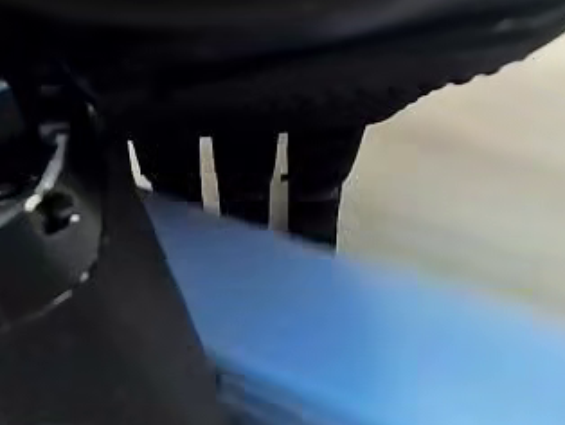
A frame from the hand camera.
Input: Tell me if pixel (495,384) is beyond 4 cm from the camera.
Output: Yep.
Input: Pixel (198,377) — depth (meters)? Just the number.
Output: 0.069
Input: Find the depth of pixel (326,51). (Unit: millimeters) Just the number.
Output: 61
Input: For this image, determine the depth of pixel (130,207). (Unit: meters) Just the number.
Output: 0.061
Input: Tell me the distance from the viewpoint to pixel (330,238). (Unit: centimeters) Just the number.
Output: 13.5
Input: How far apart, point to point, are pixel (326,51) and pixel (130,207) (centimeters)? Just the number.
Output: 2.7
